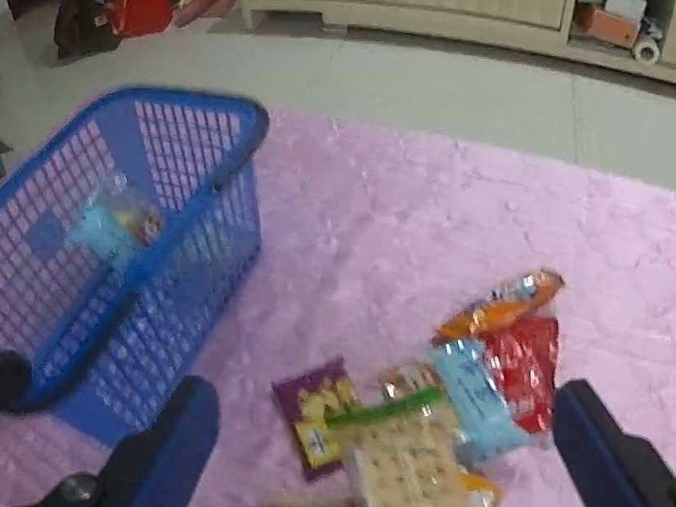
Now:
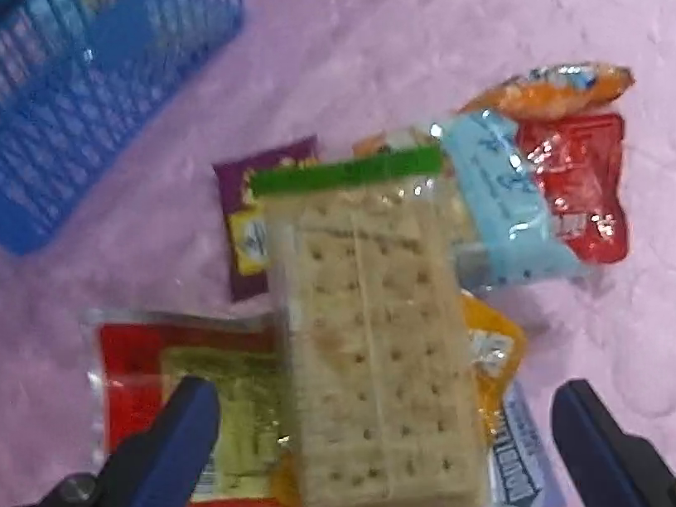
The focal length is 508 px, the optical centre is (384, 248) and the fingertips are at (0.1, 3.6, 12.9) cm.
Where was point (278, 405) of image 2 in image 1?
out of view
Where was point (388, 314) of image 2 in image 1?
[422, 493]
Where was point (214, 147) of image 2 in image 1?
[266, 368]
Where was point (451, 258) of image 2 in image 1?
[453, 454]
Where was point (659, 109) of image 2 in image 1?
[586, 296]
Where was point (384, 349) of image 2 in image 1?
out of view
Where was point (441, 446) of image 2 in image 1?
out of view
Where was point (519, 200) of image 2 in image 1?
[489, 404]
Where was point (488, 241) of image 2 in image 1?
[472, 433]
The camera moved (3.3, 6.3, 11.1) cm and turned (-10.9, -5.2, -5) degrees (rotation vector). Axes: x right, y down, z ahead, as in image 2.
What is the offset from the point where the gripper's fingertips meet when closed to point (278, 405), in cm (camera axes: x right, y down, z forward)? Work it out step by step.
Match in image 1: out of view, so can't triangulate
Depth by eye: about 15.9 cm
Right of the camera: about -3.5 cm
Down from the camera: about 5.2 cm
From the fingertips = (right, down, depth) - fingertips = (-3.5, 5.2, 15.9) - (0.1, 3.6, 12.9) = (-3.6, 1.6, 3.0) cm
Between the fingers? no
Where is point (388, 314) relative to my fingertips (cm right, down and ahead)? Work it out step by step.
Match in image 1: (422, 493)
Lens distortion: too large to triangulate
Depth by eye: about 15.2 cm
Right of the camera = (x - centre x) * depth / focal length = (388 - 384) * 15.2 / 508 = 0.1 cm
Down from the camera = (y - centre y) * depth / focal length = (314 - 248) * 15.2 / 508 = 2.0 cm
From the fingertips = (right, down, depth) - fingertips = (0.1, 2.0, 15.2) - (0.1, 3.6, 12.9) = (0.0, -1.6, 2.3) cm
Between the fingers? no
